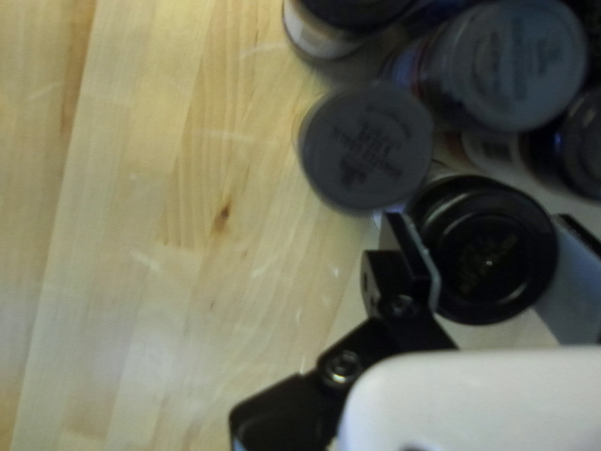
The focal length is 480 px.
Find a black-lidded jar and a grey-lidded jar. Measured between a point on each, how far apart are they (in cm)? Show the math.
Black-lidded jar: at (483, 251), depth ~ 15.4 cm
Grey-lidded jar: at (366, 147), depth ~ 15.2 cm
Offset in the image plane ~ 5.0 cm
Depth offset = 15.4 - 15.2 = 0.2 cm
Total distance = sqrt(offset in the image plane**2 + depth offset**2) = sqrt(5.0**2 + 0.2**2) = 5.0 cm
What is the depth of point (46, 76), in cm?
25.0
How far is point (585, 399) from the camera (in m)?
0.079
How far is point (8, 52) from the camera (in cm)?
24.6
